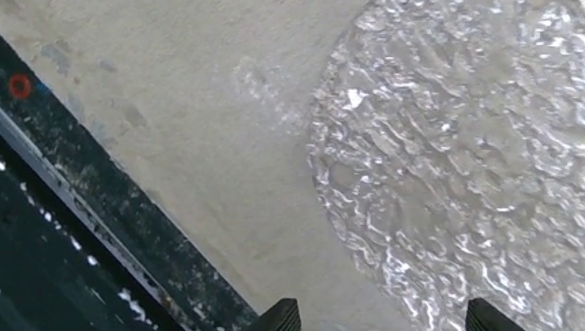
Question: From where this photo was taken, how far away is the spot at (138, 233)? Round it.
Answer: 24 centimeters

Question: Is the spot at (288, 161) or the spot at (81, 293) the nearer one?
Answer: The spot at (288, 161)

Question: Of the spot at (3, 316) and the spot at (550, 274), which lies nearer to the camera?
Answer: The spot at (550, 274)

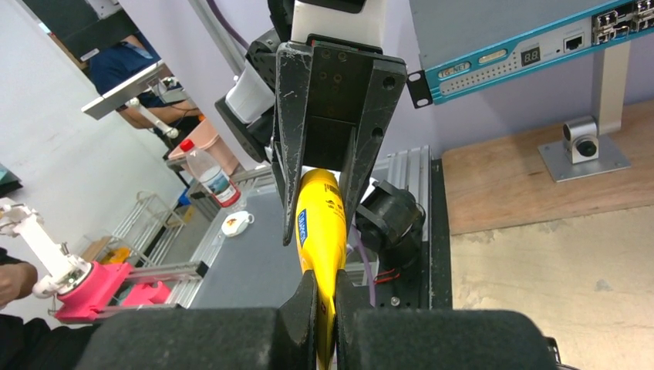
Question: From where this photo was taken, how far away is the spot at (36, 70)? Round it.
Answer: 212 centimeters

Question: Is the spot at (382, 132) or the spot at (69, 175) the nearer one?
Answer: The spot at (382, 132)

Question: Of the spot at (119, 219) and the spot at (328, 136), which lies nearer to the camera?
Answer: The spot at (328, 136)

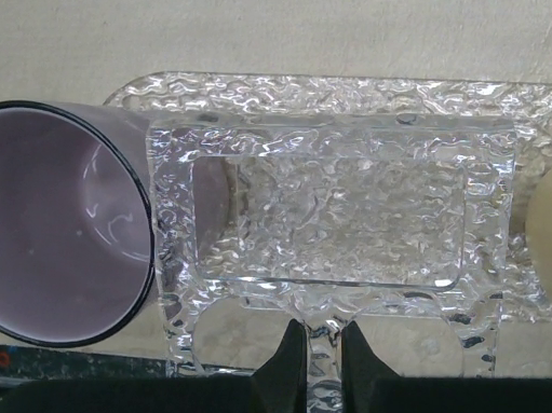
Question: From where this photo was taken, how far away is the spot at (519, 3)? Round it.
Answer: 20 centimeters

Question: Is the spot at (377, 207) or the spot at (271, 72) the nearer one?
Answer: The spot at (377, 207)

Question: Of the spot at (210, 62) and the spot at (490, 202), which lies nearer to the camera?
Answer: The spot at (490, 202)

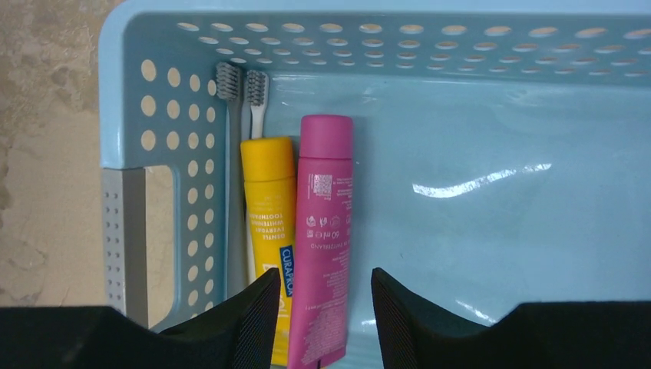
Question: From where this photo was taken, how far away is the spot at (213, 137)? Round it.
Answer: 19 centimeters

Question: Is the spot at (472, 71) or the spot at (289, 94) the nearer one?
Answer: The spot at (472, 71)

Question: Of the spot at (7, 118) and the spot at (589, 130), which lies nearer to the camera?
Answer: The spot at (589, 130)

